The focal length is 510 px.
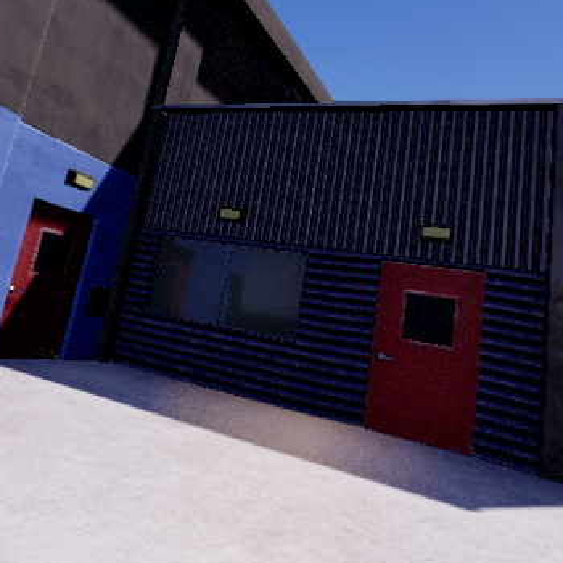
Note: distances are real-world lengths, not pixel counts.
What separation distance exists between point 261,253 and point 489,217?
3746 mm

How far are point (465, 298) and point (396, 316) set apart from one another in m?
1.03

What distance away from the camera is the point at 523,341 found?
24.3 ft

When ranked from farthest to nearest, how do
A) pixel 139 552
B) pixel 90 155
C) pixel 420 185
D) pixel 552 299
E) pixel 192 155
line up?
pixel 192 155 → pixel 90 155 → pixel 420 185 → pixel 552 299 → pixel 139 552

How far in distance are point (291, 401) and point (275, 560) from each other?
5.14 m

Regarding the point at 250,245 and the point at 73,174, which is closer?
the point at 73,174

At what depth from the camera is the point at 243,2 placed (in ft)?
37.5

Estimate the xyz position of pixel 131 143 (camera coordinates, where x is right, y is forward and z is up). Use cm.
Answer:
(-295, 965, 271)

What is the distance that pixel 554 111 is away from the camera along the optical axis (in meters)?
7.34

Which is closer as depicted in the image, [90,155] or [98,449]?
[98,449]

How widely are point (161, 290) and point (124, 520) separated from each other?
21.7 ft

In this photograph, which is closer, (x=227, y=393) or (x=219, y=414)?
(x=219, y=414)

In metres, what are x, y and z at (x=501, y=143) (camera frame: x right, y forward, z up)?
(3.33, 7.73, 2.12)

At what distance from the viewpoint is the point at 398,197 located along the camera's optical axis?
27.0 feet

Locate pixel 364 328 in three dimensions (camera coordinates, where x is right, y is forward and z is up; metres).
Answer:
(1.26, 8.21, -0.65)

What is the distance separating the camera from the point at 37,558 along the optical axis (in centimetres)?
284

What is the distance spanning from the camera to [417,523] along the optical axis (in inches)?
178

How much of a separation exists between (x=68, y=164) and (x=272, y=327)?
4404 mm

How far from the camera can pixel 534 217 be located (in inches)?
294

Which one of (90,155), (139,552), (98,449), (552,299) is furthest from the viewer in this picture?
(90,155)

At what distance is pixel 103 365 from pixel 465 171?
6.88 m

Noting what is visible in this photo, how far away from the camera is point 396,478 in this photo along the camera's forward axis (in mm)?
5756

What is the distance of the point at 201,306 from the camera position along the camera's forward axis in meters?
9.46
